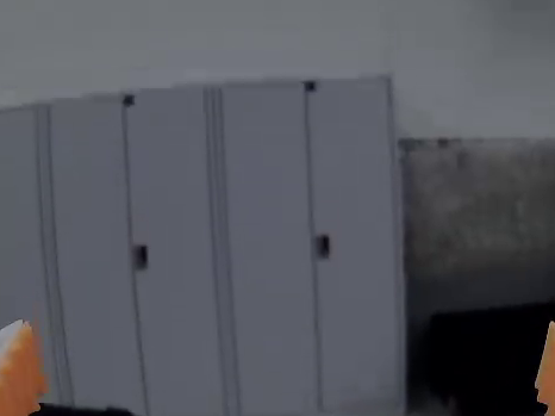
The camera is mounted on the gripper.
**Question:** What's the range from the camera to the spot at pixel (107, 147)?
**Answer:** Looks like 126.9 inches.

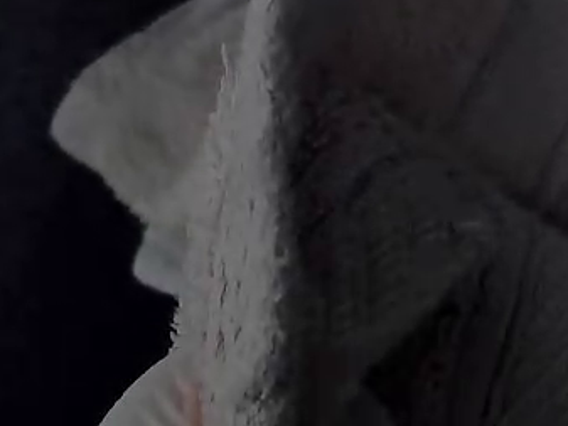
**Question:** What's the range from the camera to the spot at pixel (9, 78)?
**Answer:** Looks like 13.7 inches.

